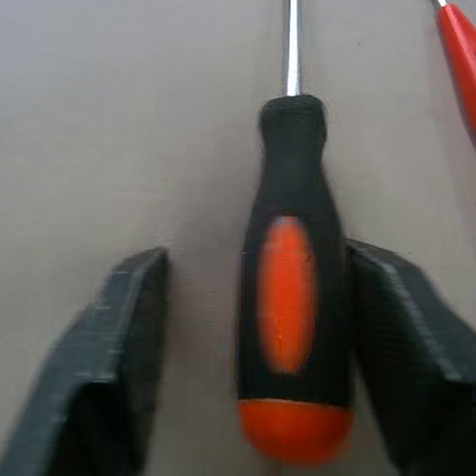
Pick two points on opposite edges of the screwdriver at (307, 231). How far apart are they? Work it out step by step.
Actual span: about 2.2 cm
Opposite edges: (247, 233), (342, 231)
Span in pixels = sqrt((342 - 247)^2 + (233 - 231)^2) = 95 px
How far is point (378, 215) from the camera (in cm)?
10.1
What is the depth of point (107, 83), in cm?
12.3
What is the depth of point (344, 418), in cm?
7.5
